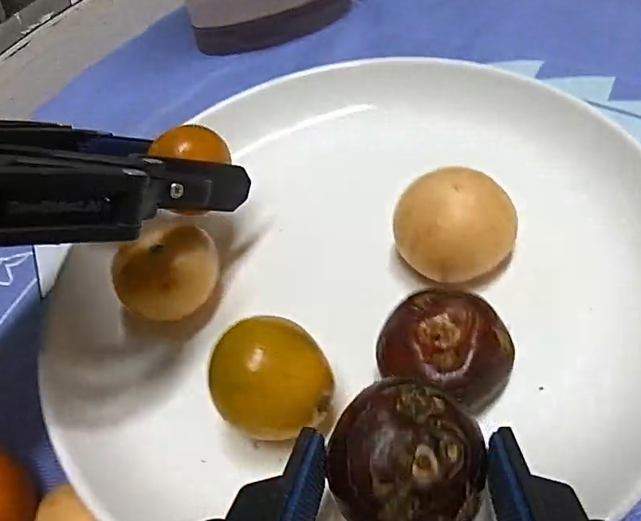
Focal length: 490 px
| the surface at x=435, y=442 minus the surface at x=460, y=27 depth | -251 mm |
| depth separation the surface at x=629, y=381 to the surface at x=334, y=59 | 227 mm |
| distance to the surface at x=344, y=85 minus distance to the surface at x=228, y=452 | 101 mm |
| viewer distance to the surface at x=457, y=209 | 163 mm |
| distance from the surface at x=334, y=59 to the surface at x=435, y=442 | 317 mm |
